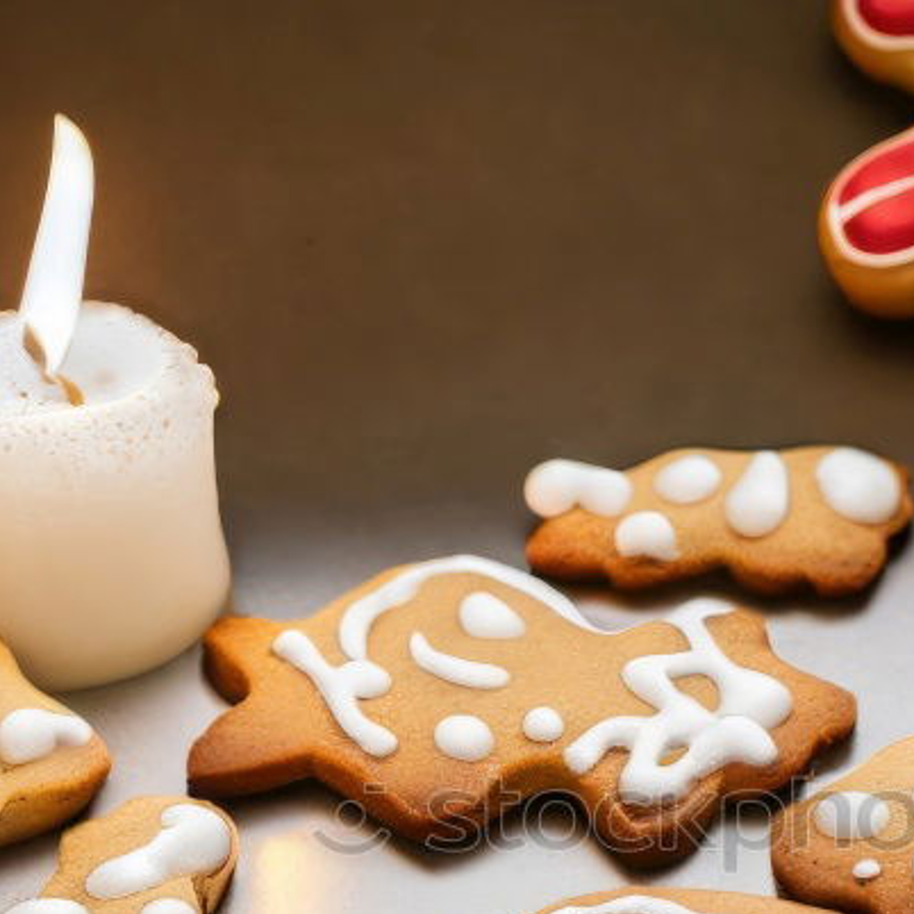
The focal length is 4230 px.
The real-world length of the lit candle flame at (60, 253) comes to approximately 32 mm.
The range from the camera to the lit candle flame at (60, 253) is 527 mm.
